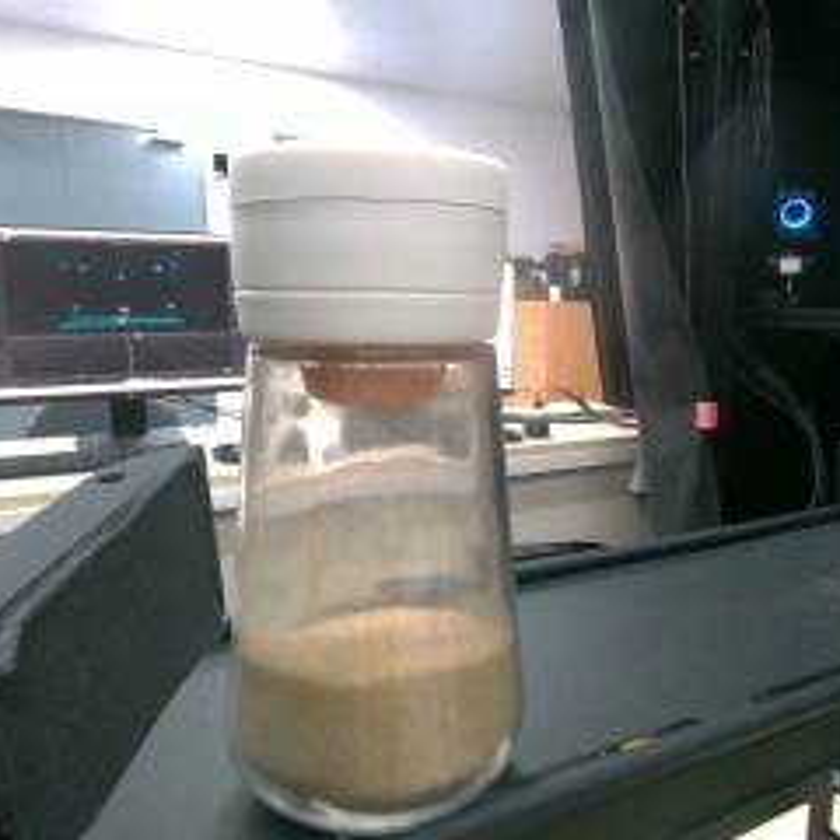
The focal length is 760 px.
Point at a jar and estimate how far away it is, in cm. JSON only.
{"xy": [376, 694], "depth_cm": 15.5}
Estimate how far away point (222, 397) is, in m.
1.798
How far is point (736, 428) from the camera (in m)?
1.585
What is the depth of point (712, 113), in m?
1.473
